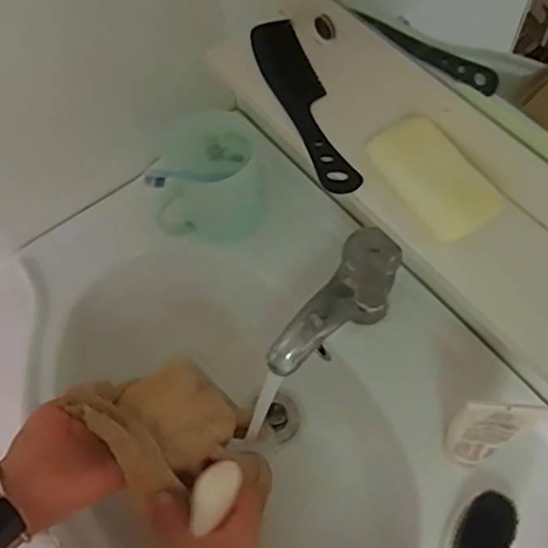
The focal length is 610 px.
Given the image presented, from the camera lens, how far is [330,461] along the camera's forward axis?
616 millimetres

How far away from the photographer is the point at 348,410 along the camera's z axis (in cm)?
62.6

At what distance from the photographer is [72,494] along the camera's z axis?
1.457 ft

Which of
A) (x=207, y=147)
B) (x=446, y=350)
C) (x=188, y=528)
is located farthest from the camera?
(x=207, y=147)

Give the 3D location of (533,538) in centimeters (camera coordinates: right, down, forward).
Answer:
(22.1, 22.6, 51.9)

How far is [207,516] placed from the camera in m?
0.453

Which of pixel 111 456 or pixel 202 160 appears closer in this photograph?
pixel 111 456

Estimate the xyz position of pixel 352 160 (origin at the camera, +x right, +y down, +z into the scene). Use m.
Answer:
(0.056, -0.081, 0.430)

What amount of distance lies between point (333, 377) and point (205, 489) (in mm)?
225

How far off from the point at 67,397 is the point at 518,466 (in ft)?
1.297

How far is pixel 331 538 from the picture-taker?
1.867 feet

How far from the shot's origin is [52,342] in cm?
65.1

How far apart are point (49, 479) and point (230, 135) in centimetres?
38.9

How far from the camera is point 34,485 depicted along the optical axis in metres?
0.434

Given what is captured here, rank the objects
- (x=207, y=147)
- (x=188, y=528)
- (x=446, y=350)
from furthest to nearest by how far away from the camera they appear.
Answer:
(x=207, y=147), (x=446, y=350), (x=188, y=528)

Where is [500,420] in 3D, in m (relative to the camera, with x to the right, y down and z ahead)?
(0.174, 0.112, 0.464)

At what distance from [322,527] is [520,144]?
392 mm

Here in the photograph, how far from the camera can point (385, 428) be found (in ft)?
1.969

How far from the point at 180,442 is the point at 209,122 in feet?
1.117

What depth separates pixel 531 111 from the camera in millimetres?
665

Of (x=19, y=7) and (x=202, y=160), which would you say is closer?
(x=19, y=7)

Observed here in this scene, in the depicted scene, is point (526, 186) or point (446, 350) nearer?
point (526, 186)

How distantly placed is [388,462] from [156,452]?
0.231 meters
